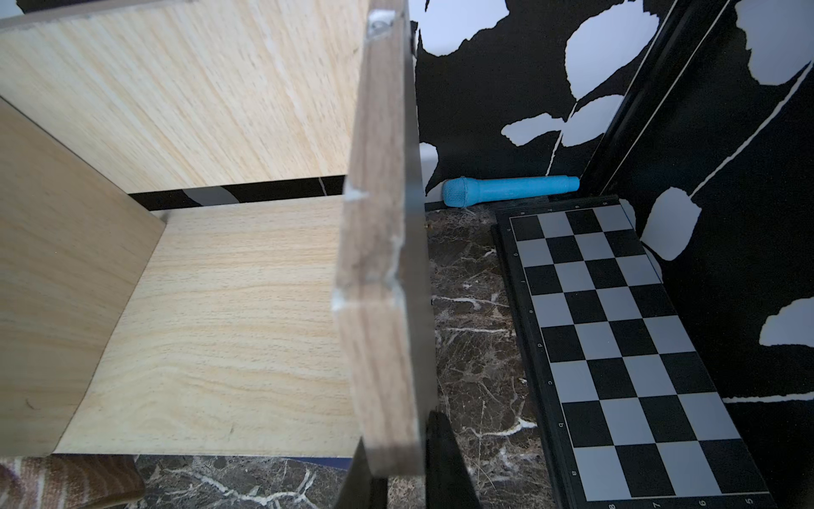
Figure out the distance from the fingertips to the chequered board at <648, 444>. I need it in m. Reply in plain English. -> The chequered board at <648, 444> lies roughly 0.334 meters from the fingertips.
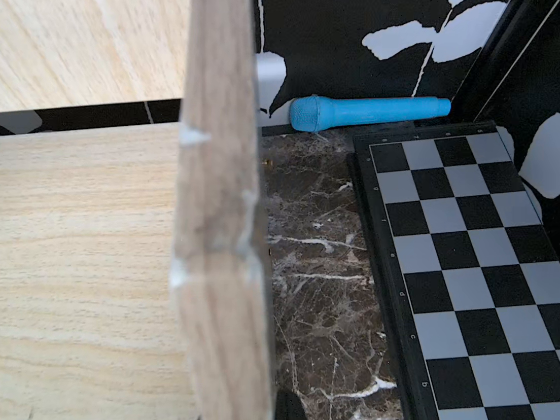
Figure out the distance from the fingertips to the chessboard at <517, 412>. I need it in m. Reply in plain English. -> The chessboard at <517, 412> lies roughly 0.333 meters from the fingertips.
